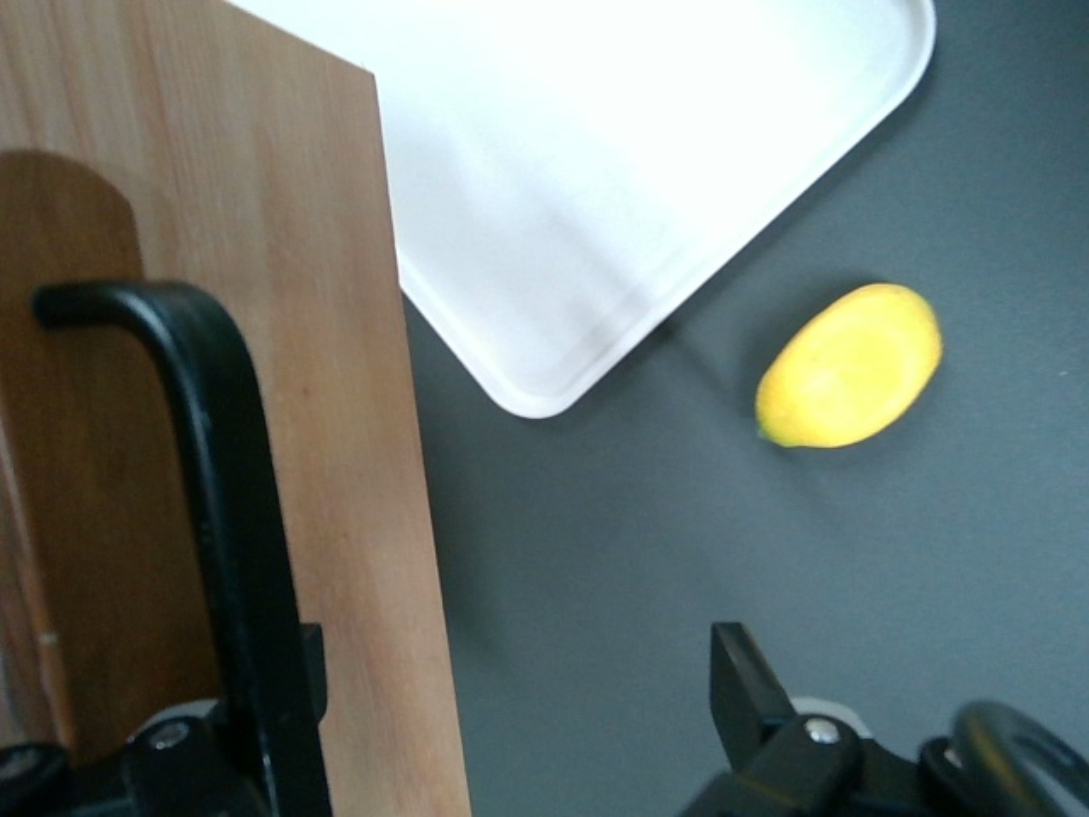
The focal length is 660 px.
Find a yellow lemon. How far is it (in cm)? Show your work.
Position in the image: (863, 358)
Endpoints: (780, 443), (923, 299)
Size in the image = √((923 − 780)² + (443 − 299)²) = 203 px
Real size ≈ 8.4 cm
Distance = focal length × real size / size in the image = 660 × 8.4 / 203 = 27.3 cm
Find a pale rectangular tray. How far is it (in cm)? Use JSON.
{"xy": [591, 152], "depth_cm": 33.4}
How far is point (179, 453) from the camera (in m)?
0.098
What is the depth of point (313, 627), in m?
0.138
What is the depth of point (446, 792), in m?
0.214
